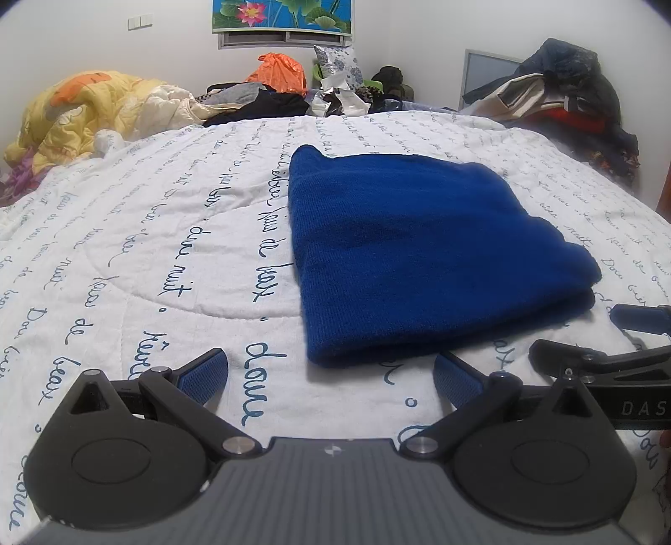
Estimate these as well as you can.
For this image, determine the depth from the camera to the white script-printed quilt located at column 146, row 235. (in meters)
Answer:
Approx. 0.25 m
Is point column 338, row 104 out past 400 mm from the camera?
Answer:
Yes
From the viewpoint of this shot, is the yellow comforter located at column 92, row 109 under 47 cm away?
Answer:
No
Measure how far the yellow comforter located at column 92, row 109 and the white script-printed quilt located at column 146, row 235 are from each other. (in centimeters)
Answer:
Approx. 77 cm
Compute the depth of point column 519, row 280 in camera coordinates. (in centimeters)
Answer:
Approx. 17 cm
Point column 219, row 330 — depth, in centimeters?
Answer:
Approx. 17 cm
